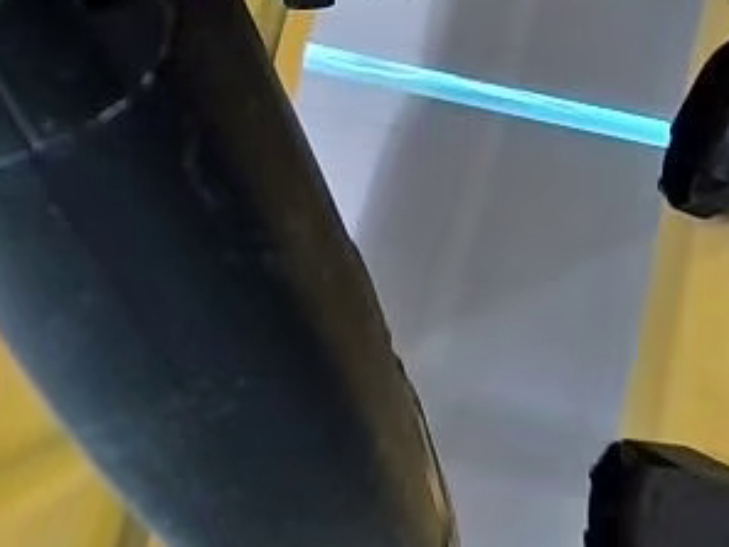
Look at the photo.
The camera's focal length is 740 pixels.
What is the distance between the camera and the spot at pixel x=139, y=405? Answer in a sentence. From where the picture was taken, the spot at pixel x=139, y=405 is about 2.6 in away.
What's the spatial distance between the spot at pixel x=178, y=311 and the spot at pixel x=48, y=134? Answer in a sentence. The actual distance between the spot at pixel x=178, y=311 and the spot at pixel x=48, y=134 is close to 0.7 in.
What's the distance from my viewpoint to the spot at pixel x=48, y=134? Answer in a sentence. From where the picture was taken, the spot at pixel x=48, y=134 is about 2.0 in away.
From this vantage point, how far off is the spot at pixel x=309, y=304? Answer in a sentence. The spot at pixel x=309, y=304 has a depth from the camera of 2.6 in.
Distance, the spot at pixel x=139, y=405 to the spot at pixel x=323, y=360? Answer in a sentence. The spot at pixel x=139, y=405 and the spot at pixel x=323, y=360 are 0.7 in apart.
